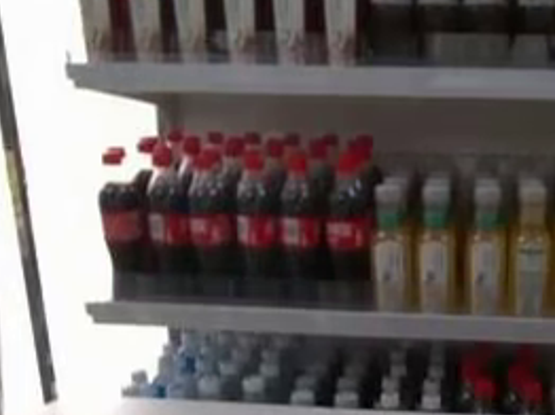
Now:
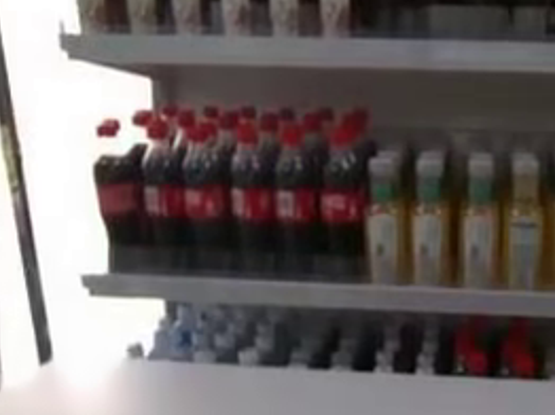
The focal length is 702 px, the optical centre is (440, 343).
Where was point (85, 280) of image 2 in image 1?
[89, 308]
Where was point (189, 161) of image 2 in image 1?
[195, 189]
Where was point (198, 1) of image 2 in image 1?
[203, 30]
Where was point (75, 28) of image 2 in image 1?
[81, 58]
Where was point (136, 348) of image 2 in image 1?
[140, 375]
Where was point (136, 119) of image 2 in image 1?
[142, 146]
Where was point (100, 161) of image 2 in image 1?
[106, 189]
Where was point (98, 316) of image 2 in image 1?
[102, 341]
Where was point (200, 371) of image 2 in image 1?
[206, 410]
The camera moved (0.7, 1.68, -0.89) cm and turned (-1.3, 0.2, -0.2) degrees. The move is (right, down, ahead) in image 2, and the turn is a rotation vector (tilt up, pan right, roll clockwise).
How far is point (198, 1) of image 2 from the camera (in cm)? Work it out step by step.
Match in image 1: (203, 30)
Lens distortion: small
Without the rotation = (203, 30) rotated by (1.3, -0.2, 0.2) degrees = (199, 9)
Disparity in y = 9 − 1 = 8 px, too small to triangulate
Depth by eye ≈ 101.3 cm
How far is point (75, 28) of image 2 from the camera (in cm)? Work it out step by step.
Match in image 1: (81, 58)
Lens distortion: small
Without the rotation = (81, 58) rotated by (1.3, -0.2, 0.2) degrees = (75, 37)
Disparity in y = 37 − 28 = 9 px, too small to triangulate
Depth by eye ≈ 104.6 cm
